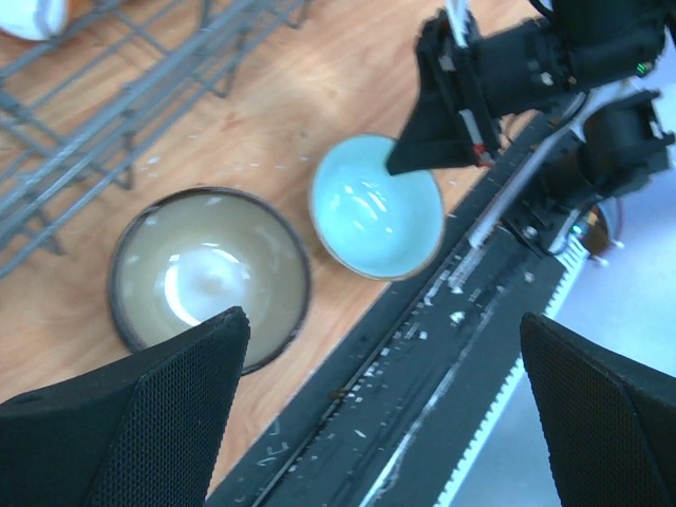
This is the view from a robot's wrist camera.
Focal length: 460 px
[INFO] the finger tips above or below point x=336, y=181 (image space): below
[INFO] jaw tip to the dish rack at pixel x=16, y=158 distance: 32 centimeters
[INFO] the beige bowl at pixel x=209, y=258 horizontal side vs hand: left
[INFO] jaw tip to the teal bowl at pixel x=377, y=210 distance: 25 centimeters
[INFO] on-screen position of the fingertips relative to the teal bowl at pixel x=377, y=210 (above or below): below
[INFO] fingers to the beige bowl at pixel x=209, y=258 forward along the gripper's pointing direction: 11 centimeters
